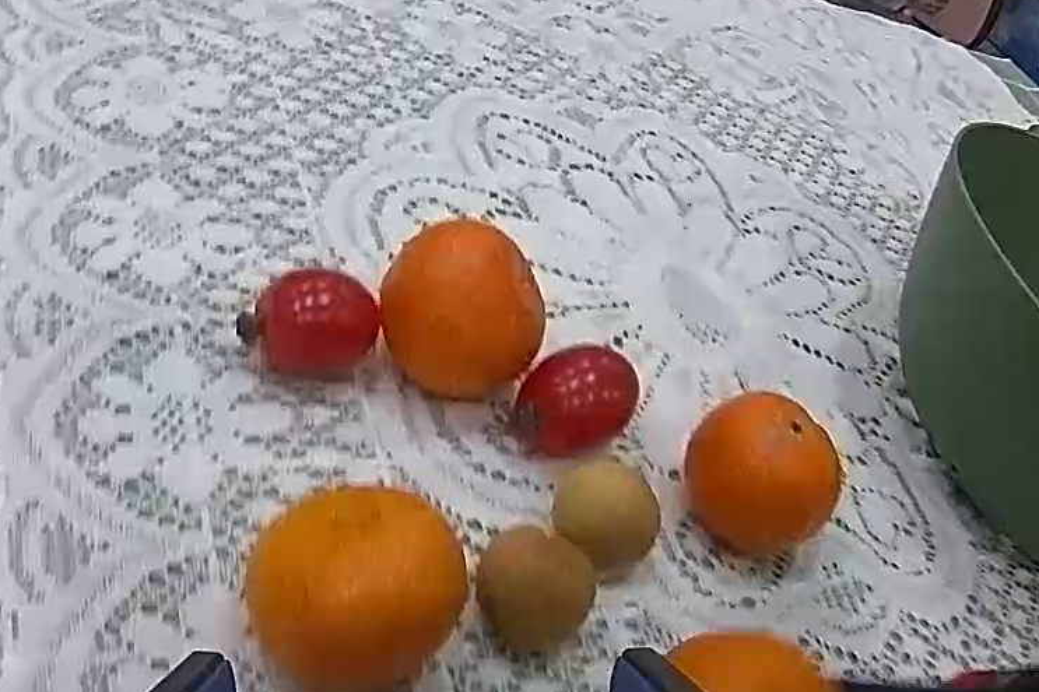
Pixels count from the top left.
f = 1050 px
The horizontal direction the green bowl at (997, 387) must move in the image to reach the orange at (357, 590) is left.
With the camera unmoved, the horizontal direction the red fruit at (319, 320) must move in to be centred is right.
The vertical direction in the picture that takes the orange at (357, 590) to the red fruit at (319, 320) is up.
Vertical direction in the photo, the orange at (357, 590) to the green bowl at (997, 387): up.
